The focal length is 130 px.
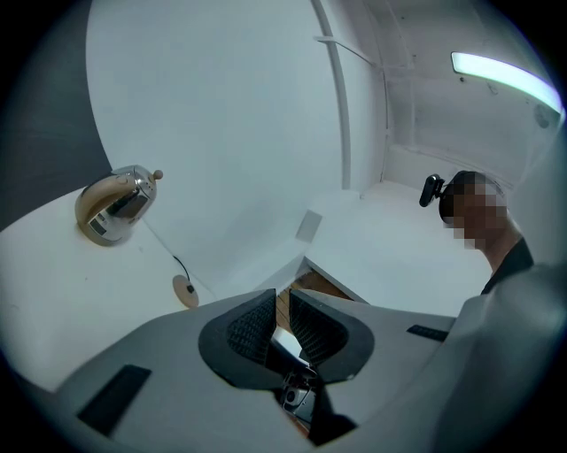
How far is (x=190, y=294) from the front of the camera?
44.7 cm

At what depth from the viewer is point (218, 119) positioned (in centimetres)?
43.6

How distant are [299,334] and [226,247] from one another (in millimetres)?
677

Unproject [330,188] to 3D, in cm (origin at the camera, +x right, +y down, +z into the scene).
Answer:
(38.3, -29.2, 103.4)

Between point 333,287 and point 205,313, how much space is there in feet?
2.987

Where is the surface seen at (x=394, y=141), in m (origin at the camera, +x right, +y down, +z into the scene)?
(1.480, -1.111, 1.284)

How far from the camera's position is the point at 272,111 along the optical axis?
1.791 ft

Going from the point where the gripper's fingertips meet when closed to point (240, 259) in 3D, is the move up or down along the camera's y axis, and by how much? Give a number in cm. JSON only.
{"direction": "down", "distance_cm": 16.0}

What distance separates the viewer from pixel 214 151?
488mm

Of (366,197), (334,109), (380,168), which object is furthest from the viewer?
(380,168)

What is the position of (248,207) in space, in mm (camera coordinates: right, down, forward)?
(-181, -90, 684)

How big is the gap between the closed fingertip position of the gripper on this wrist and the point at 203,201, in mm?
582

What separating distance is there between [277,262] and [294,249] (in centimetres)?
14.8

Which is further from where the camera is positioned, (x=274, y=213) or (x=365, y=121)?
(x=365, y=121)

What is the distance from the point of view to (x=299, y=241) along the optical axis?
940 mm

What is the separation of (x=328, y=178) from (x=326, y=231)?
1.356 ft

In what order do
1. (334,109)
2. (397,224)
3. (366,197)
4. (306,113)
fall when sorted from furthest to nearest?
1. (366,197)
2. (397,224)
3. (334,109)
4. (306,113)

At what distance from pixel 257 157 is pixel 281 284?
0.779 m

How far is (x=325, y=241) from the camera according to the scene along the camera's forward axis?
94.4 cm

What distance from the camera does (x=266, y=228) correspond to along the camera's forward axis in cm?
80.4

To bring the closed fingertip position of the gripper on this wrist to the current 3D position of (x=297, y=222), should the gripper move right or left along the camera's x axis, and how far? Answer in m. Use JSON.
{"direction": "right", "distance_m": 0.093}

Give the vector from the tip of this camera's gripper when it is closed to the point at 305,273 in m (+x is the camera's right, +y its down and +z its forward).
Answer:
(0.154, 0.309, 0.824)

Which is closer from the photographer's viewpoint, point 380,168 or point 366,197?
point 366,197

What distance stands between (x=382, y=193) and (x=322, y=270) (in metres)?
1.208

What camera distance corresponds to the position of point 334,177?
3.338ft

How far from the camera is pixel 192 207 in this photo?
0.518 m

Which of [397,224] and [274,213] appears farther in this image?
[397,224]
